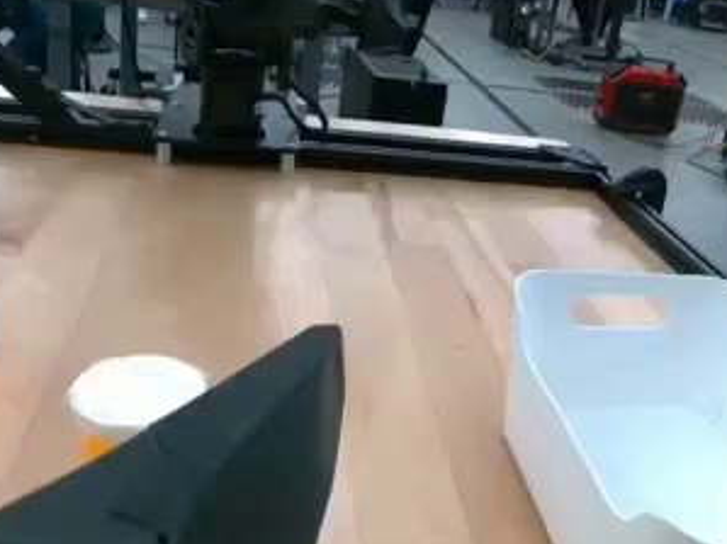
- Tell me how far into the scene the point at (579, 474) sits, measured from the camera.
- ~29.9 centimetres
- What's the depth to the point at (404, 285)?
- ~54.8 centimetres
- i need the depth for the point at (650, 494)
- ~36.0 centimetres
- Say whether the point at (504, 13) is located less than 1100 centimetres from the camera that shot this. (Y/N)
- Y
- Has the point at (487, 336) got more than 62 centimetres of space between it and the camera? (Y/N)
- N
